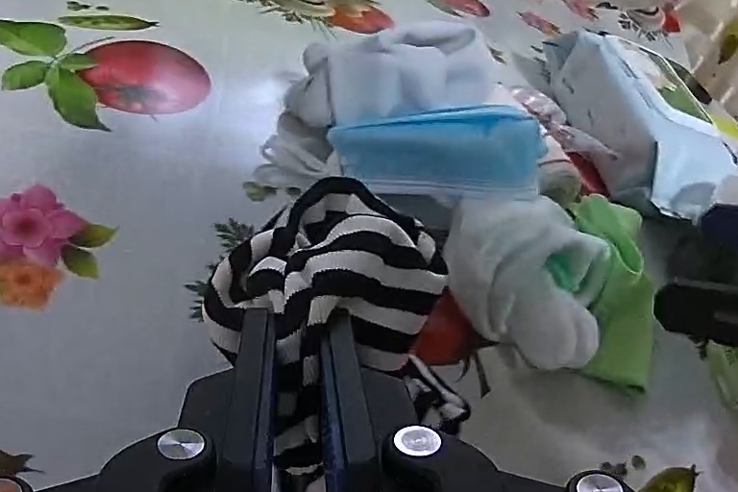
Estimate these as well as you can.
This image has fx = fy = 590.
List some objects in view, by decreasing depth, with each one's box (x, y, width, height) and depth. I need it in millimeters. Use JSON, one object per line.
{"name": "blue white tissue pack", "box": [545, 31, 193, 189], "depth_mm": 279}
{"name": "grey cloth", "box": [284, 20, 213, 109], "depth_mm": 242}
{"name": "green cloth", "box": [572, 195, 82, 195], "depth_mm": 228}
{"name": "blue face mask", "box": [329, 105, 214, 97], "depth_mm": 209}

